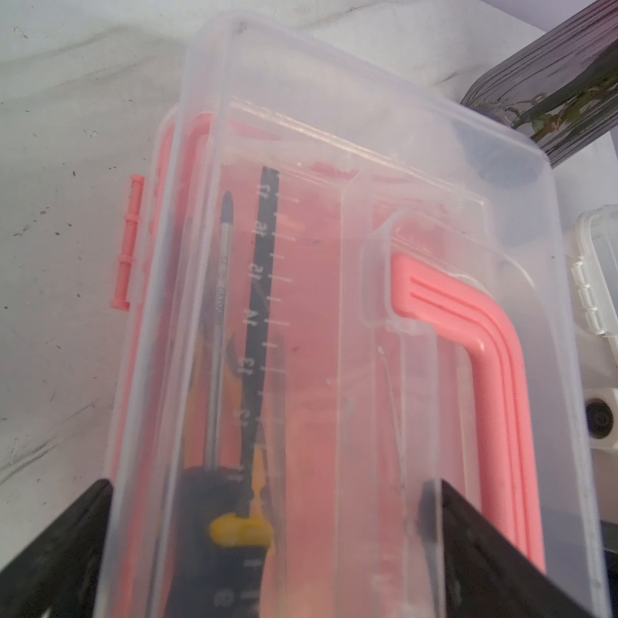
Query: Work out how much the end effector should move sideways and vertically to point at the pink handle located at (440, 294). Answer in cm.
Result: You'd go 5.7 centimetres right and 3.7 centimetres up.
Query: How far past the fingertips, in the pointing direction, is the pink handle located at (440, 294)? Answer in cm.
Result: I'd say 4.5 centimetres.
